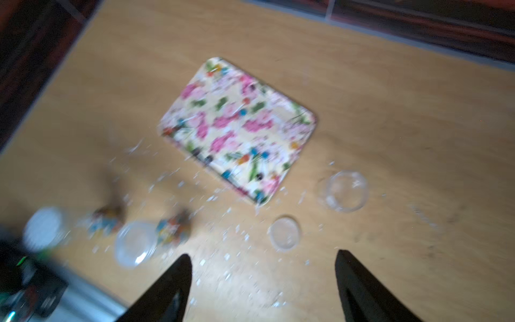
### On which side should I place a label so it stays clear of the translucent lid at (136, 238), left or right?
right

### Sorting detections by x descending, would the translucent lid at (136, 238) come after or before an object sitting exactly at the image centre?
after

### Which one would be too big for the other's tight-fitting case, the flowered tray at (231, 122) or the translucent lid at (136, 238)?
the flowered tray

